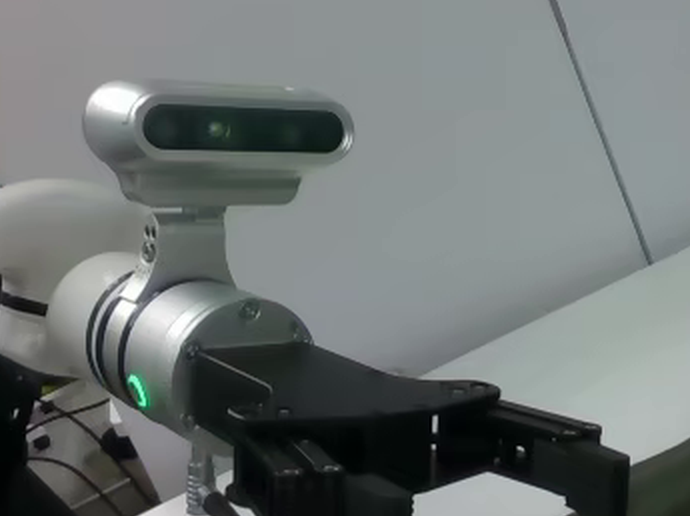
Query: Say the depth of the spot at pixel x=539, y=305.
Result: 895 mm
Query: Say which is more distant from the camera: the spot at pixel x=289, y=503 or the spot at pixel x=325, y=59.
Result: the spot at pixel x=325, y=59
Query: Check whether the distance from the camera to the spot at pixel x=519, y=335 is below 2000 mm. Reply YES or NO.
Result: YES
Query: How far are the spot at pixel x=367, y=287 and the spot at pixel x=519, y=335 from each other?
Result: 114 mm
